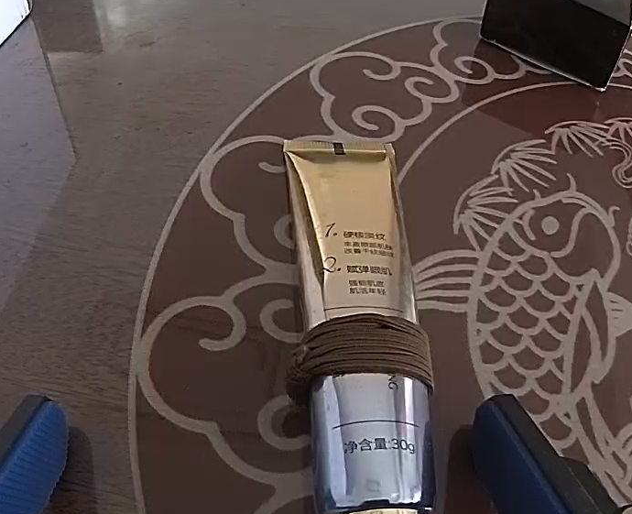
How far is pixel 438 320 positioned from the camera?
0.146 metres

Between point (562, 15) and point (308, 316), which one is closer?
point (308, 316)

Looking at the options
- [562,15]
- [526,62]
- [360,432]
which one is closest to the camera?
[360,432]

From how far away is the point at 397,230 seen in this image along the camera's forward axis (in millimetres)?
142

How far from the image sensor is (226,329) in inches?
5.55

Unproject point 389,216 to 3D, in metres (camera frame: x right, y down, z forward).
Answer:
(0.019, -0.010, 0.145)

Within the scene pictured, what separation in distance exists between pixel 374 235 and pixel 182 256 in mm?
53

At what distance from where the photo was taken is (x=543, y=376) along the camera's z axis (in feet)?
0.452

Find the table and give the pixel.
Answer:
(112, 125)

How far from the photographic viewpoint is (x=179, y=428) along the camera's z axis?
12.5 centimetres

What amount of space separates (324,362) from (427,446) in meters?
0.027

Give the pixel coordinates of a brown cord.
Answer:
(361,352)

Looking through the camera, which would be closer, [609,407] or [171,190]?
[609,407]

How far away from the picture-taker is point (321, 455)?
0.105 meters

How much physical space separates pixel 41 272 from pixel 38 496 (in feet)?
0.240

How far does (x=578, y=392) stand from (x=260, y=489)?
0.085 metres

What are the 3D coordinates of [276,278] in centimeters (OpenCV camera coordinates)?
(-1.1, 0.6, 15.1)

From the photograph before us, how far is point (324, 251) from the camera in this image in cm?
13.6

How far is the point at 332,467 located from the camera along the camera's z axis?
10.2cm
